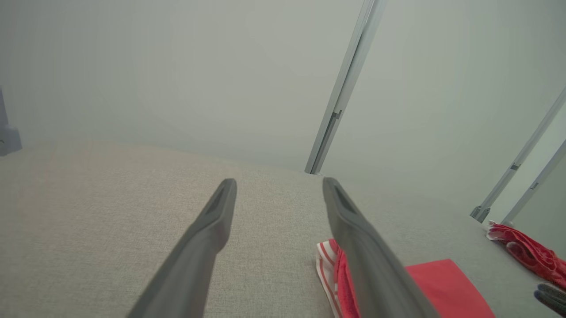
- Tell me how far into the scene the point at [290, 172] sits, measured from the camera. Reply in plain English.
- 48.6 centimeters from the camera.
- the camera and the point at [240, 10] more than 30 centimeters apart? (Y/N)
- Y
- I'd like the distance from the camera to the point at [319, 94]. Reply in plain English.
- The depth is 72.6 centimeters.
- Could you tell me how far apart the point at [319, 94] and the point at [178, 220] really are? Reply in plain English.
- The distance is about 61.3 centimeters.
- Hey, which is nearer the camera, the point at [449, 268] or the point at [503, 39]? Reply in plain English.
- Pretty sure it's the point at [449, 268].
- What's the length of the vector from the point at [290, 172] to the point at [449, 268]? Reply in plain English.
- Approximately 31.6 centimeters.
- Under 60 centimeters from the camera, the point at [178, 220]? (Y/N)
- Y
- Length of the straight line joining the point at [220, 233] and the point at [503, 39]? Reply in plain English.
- 116.0 centimeters
